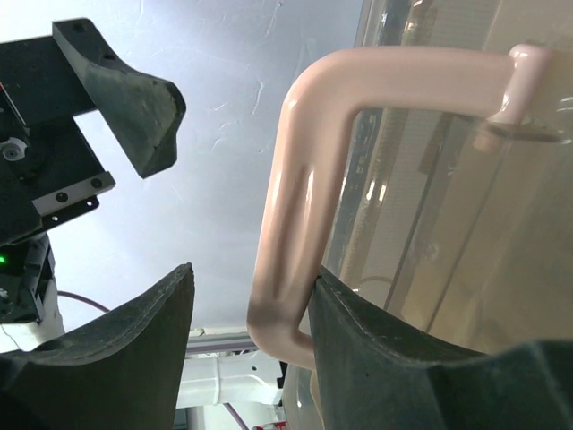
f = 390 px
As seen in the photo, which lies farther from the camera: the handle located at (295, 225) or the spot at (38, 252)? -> The spot at (38, 252) is deeper.
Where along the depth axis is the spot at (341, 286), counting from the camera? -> Depth: 0.114 m.
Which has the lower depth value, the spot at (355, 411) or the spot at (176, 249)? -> the spot at (355, 411)
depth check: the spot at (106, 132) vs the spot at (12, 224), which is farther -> The farther one is the spot at (106, 132).
